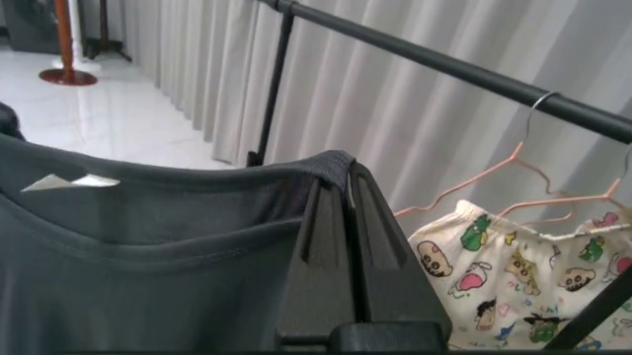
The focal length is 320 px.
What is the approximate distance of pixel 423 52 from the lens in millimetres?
510

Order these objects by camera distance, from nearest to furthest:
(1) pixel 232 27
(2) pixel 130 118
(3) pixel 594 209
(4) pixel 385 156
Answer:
(3) pixel 594 209, (4) pixel 385 156, (1) pixel 232 27, (2) pixel 130 118

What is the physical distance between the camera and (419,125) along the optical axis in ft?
3.94

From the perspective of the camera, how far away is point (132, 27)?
3196 mm

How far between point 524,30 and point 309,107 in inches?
38.28

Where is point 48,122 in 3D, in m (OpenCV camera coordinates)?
(-1.745, -0.353, 2.098)

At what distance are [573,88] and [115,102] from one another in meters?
2.88

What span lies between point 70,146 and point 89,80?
120.8 cm

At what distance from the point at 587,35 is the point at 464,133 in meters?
0.40

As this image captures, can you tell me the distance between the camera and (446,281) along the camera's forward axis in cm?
42.2

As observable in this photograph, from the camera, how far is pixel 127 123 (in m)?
2.33

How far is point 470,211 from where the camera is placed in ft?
1.31

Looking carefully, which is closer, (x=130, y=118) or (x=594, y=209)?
(x=594, y=209)

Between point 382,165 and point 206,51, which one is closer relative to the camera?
point 382,165

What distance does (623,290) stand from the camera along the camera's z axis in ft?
1.31

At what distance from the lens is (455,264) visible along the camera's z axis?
0.41 meters

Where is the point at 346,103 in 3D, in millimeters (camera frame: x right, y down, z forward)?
(144, -321, 1405)

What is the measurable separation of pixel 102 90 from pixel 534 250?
319.1 centimetres

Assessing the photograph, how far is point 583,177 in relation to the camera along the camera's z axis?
855 mm

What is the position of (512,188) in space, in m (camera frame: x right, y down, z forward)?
(0.628, 0.040, 1.003)

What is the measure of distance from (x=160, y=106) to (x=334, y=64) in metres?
1.86

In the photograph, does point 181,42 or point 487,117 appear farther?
point 181,42

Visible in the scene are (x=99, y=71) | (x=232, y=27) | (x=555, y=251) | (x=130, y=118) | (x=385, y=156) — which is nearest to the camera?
(x=555, y=251)
